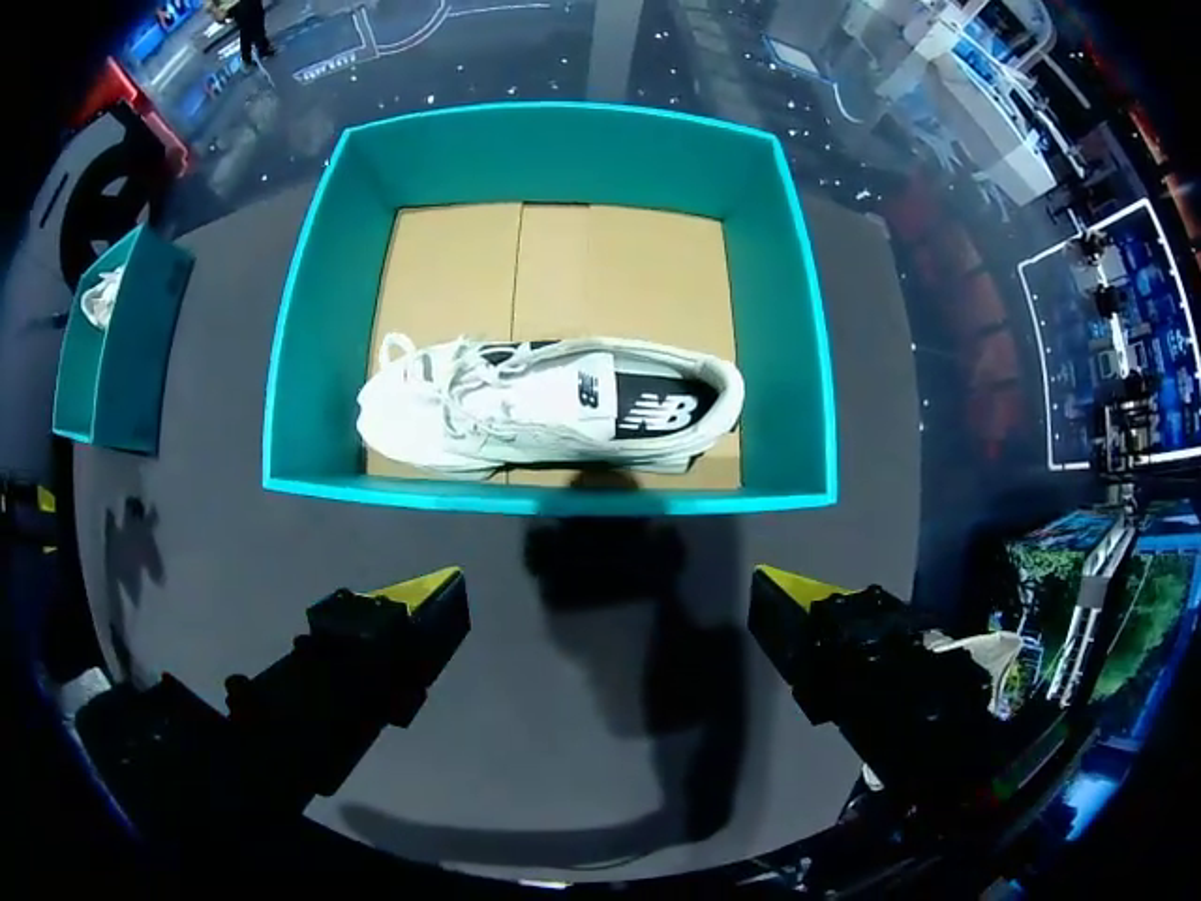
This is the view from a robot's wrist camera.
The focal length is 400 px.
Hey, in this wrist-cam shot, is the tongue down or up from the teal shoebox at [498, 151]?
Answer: down
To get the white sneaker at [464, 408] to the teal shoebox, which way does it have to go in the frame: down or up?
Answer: up
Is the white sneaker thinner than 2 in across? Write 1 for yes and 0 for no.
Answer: 0
